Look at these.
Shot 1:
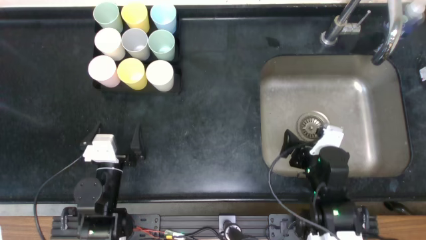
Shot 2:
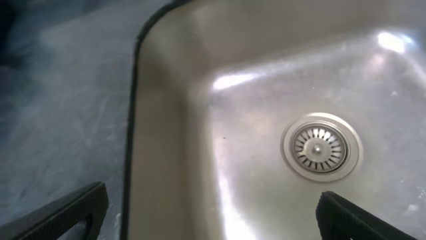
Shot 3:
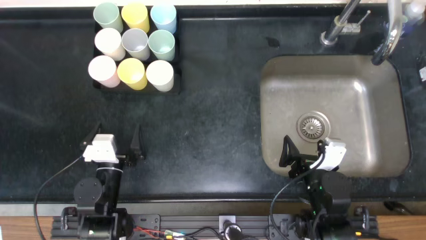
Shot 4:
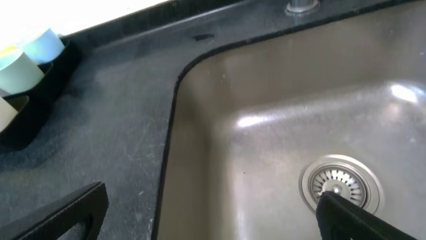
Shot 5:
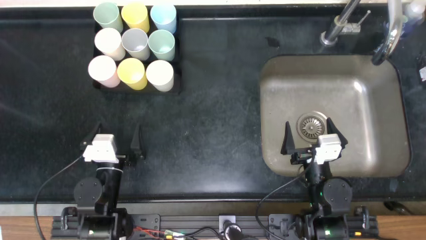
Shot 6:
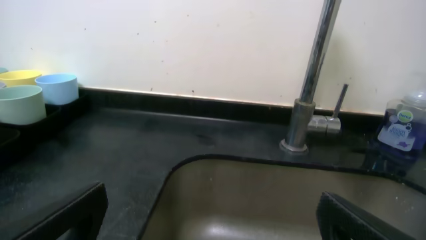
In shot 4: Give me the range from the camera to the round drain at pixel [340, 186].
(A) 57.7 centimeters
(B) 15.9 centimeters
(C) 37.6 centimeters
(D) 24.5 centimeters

(C) 37.6 centimeters

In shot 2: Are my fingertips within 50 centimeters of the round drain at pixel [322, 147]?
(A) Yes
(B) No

(A) Yes

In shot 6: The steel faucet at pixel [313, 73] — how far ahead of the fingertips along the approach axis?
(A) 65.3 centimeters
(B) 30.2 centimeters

(B) 30.2 centimeters

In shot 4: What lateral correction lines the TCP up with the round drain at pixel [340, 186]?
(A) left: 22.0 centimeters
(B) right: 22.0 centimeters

(B) right: 22.0 centimeters

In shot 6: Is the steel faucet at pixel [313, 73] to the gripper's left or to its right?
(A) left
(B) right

(B) right

